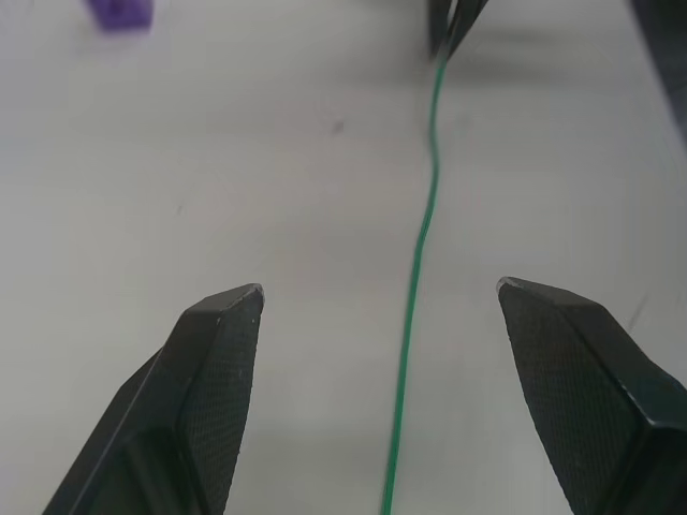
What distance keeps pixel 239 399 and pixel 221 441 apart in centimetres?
1.1

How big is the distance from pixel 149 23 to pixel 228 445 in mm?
347

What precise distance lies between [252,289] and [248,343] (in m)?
0.014

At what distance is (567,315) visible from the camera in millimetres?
74

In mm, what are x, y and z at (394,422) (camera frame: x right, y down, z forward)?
(18, 58, 149)

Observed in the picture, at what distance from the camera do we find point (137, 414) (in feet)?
0.195

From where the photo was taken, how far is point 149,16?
1.050 feet

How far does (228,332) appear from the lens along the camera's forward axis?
0.076 m

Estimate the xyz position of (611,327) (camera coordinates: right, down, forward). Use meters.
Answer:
(0.045, 0.012, 0.070)

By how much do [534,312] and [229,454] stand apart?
0.211 feet

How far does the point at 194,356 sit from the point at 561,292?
6.9 centimetres

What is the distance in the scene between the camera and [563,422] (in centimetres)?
7.2

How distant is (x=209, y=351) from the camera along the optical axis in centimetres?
6.7

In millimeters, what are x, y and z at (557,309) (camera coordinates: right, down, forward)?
(39, 10, 77)

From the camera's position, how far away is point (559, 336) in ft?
0.245

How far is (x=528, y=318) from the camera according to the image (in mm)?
88

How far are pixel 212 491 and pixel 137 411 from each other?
0.72 inches

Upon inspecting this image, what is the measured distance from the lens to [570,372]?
0.230ft
